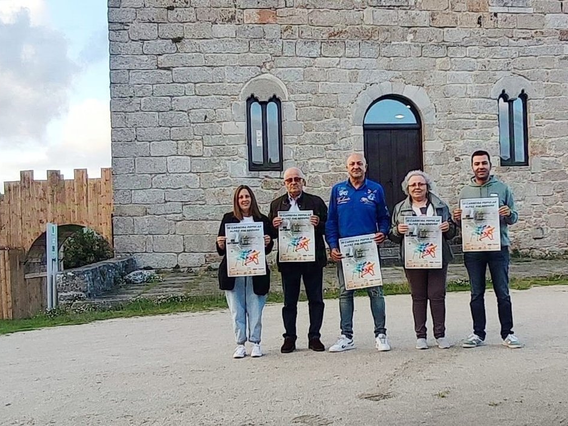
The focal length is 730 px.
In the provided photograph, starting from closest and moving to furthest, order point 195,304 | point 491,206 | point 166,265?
point 491,206 < point 195,304 < point 166,265

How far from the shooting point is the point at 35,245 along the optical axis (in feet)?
50.7

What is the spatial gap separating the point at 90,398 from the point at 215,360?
1.25 metres

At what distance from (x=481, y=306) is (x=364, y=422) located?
2344 millimetres

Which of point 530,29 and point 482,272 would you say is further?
point 530,29

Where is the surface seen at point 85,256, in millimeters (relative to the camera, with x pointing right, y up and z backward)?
(-4137, -903, -15363)

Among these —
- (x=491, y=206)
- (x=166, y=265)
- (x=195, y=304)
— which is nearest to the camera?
(x=491, y=206)

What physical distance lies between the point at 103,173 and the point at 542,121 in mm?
8634

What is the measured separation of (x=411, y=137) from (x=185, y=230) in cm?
456

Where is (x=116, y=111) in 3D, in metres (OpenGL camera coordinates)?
(-2.96, 1.80, -13.00)

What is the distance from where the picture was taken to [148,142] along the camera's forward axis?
1302cm

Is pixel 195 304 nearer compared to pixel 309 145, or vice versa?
pixel 195 304

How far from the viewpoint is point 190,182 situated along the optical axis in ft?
42.8

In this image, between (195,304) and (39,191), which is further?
(39,191)

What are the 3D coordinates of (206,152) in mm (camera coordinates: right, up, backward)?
(-1378, 1081, -13043)

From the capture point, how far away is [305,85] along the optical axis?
13159mm

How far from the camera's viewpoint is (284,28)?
13.1m

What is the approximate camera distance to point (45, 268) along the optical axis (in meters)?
15.7

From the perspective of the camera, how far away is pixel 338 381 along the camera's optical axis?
15.9ft

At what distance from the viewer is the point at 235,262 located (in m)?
5.91

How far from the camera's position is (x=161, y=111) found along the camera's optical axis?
42.7 feet

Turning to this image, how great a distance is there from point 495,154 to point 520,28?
2438mm

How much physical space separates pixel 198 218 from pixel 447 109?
501 cm
